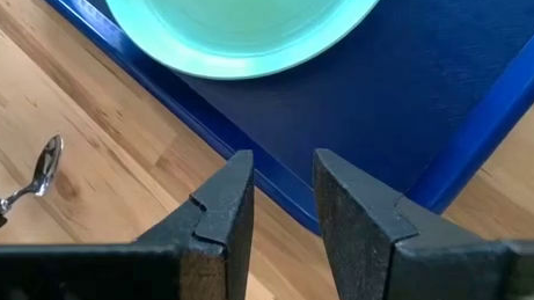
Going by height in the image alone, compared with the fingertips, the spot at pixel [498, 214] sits lower.
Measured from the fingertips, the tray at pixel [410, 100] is 198 millimeters away.
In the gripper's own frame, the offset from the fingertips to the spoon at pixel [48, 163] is 200 millimeters to the left, 121 millimeters down and 208 millimeters forward.
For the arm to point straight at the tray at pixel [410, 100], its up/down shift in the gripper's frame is 40 millimeters down.
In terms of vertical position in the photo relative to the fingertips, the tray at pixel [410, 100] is further up.
